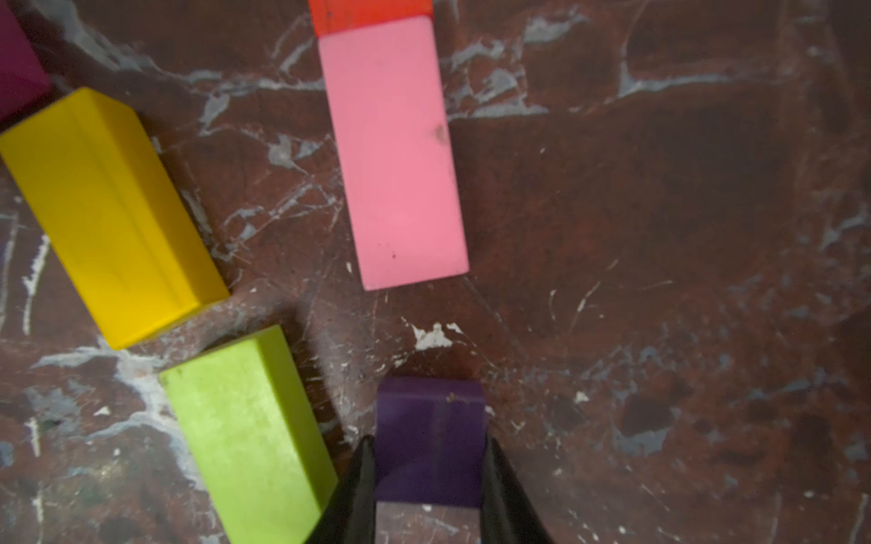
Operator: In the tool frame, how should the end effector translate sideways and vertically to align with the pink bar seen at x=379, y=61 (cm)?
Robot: To line the gripper up with the pink bar seen at x=379, y=61 in its own frame, it should move 1.2 centimeters left and 9.8 centimeters up.
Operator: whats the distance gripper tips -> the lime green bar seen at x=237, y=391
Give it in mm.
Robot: The fingertips are 57 millimeters from the lime green bar seen at x=237, y=391.
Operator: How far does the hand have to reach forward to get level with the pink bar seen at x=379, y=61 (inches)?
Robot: Still 1.1 inches.
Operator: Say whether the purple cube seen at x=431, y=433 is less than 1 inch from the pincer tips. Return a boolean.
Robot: True
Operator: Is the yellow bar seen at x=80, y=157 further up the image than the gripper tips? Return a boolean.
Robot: True.
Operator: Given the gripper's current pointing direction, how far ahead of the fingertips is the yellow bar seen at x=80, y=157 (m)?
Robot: About 0.020 meters.
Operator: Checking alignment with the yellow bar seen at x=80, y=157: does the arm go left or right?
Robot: Easy: left.
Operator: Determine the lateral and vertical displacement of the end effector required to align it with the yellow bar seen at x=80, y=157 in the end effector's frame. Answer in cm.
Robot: In the tool frame, pointing the fingers straight at the yellow bar seen at x=80, y=157 calls for a shift of 9.1 centimeters left and 7.8 centimeters up.
